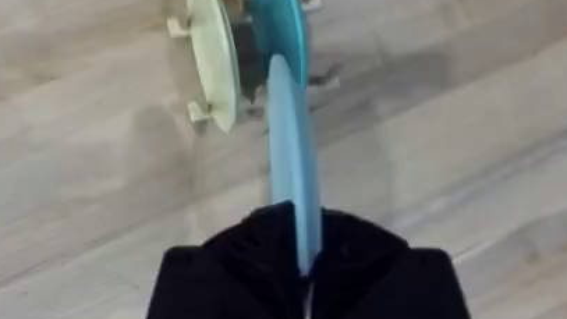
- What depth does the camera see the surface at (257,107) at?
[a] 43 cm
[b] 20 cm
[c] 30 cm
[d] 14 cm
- a
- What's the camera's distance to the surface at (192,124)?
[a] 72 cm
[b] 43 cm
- b
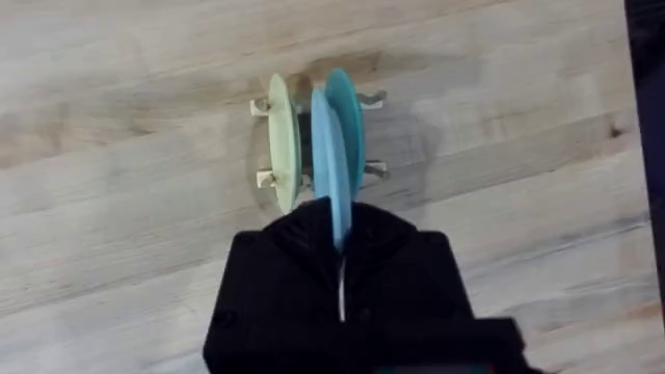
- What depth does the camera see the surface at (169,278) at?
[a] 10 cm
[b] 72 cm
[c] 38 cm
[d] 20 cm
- c
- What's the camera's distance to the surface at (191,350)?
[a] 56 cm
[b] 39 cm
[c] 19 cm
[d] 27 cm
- b
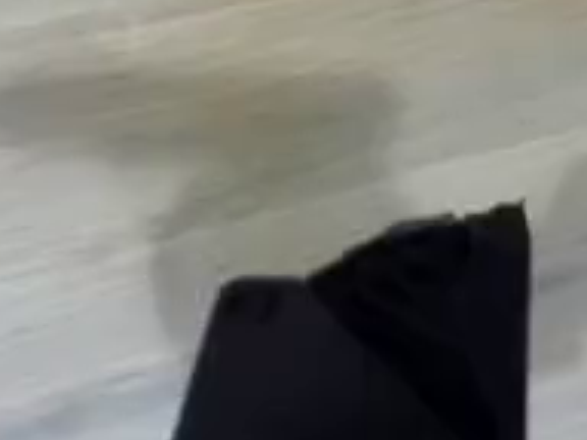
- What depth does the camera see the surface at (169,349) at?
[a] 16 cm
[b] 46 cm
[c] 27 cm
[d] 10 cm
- b
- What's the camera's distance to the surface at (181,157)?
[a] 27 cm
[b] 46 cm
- b
